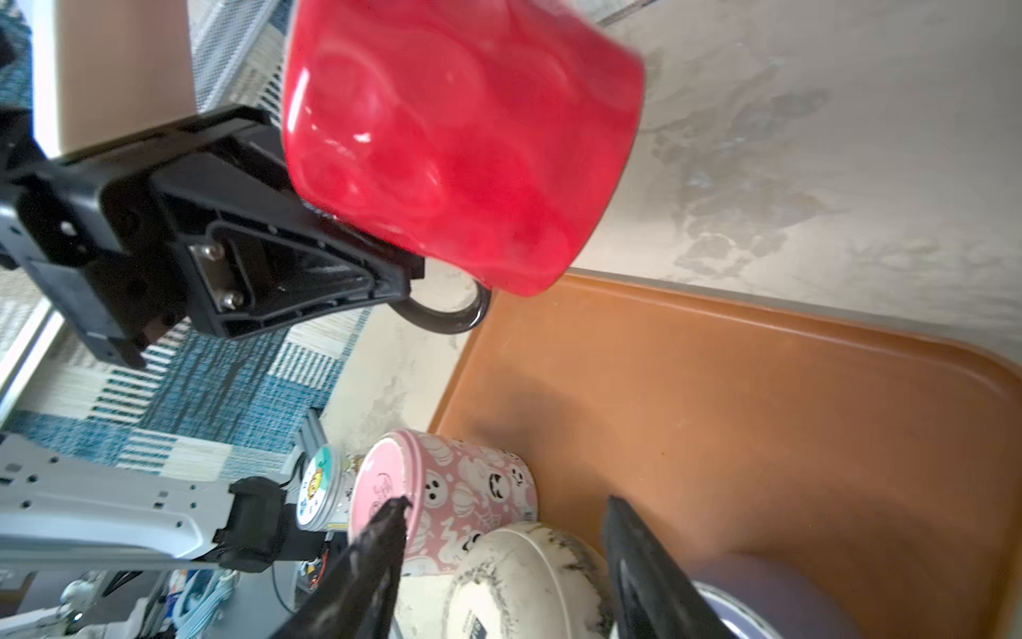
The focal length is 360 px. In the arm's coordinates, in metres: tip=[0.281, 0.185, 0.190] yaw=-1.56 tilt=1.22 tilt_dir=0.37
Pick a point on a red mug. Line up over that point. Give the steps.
Red mug: at (463, 109)
Going straight down, the gripper lands at: (717, 550)
Gap right in the image ≈ 0.036 m (measured parallel to the ground, though from here the point appears left of the landing spot)
Gap up in the image ≈ 0.076 m
Image right, in the arm's axes = (cos(yaw), sin(yaw)) = (cos(-1.56), sin(-1.56)) = (0.011, -1.000)
Image up, in the arm's axes = (-sin(yaw), cos(yaw)) = (1.000, 0.011)
Move = gap right × image right + gap up × image up = 0.036 × (0.011, -1.000) + 0.076 × (1.000, 0.011) = (0.076, -0.035) m
Target = tip + move = (0.281, 0.185) + (0.076, -0.035) = (0.357, 0.150) m
Length of the move = √(0.076² + (-0.035)²) = 0.084 m
Lined up already (within 0.02 m)? 0.084 ≥ 0.02, so no
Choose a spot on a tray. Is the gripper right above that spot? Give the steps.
Tray: at (810, 442)
Going straight down, the gripper lands at: (717, 550)
Gap right in the image ≈ 0.060 m
Gap up in the image ≈ 0.041 m
Image right, in the arm's axes = (cos(yaw), sin(yaw)) = (cos(-1.56), sin(-1.56)) = (0.011, -1.000)
Image up, in the arm's axes = (-sin(yaw), cos(yaw)) = (1.000, 0.011)
Move = gap right × image right + gap up × image up = 0.060 × (0.011, -1.000) + 0.041 × (1.000, 0.011) = (0.042, -0.060) m
Target = tip + move = (0.281, 0.185) + (0.042, -0.060) = (0.323, 0.125) m
Length of the move = √(0.042² + (-0.060)²) = 0.073 m
Lined up (within 0.02 m)? 0.073 ≥ 0.02, so no
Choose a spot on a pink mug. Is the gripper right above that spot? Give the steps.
Pink mug: at (466, 486)
Going straight down, the gripper lands at: (717, 550)
Gap right in the image ≈ -0.126 m
Gap up in the image ≈ 0.037 m
Image right, in the arm's axes = (cos(yaw), sin(yaw)) = (cos(-1.56), sin(-1.56)) = (0.011, -1.000)
Image up, in the arm's axes = (-sin(yaw), cos(yaw)) = (1.000, 0.011)
Move = gap right × image right + gap up × image up = -0.126 × (0.011, -1.000) + 0.037 × (1.000, 0.011) = (0.036, 0.126) m
Target = tip + move = (0.281, 0.185) + (0.036, 0.126) = (0.317, 0.311) m
Length of the move = √(0.036² + 0.126²) = 0.131 m
Lined up (within 0.02 m)? 0.131 ≥ 0.02, so no
